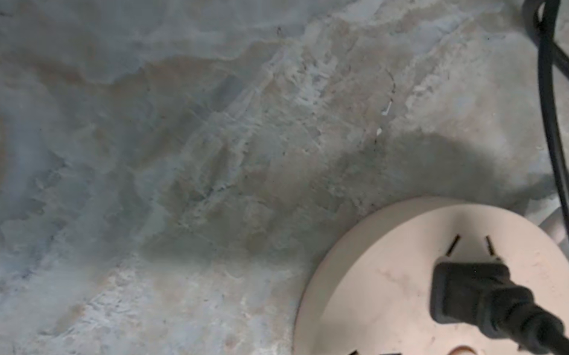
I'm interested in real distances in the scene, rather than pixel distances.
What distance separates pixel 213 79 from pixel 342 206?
2.24 inches

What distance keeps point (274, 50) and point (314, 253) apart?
65 mm

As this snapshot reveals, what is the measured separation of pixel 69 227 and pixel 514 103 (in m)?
0.161

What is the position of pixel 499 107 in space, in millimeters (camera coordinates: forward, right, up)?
(152, 84, 26)

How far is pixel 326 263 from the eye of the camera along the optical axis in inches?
5.49

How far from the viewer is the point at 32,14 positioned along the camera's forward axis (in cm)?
14.1

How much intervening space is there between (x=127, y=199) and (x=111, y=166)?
10mm

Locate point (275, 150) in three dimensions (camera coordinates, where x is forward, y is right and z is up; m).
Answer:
(0.146, -0.002, 0.008)

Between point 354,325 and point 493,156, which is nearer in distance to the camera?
point 354,325

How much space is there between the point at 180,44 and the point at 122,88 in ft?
0.071

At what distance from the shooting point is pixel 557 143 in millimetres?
128

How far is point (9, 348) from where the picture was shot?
14.1 centimetres

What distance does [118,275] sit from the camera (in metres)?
0.143

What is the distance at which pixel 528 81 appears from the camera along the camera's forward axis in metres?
0.153

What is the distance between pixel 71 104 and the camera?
0.142 metres

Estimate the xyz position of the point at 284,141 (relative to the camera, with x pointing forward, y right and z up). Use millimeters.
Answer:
(146, 1, 10)

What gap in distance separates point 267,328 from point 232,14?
0.099 m

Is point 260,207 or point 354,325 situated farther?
point 260,207

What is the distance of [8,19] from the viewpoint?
14.0cm

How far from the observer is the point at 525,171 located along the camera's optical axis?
15.3 centimetres
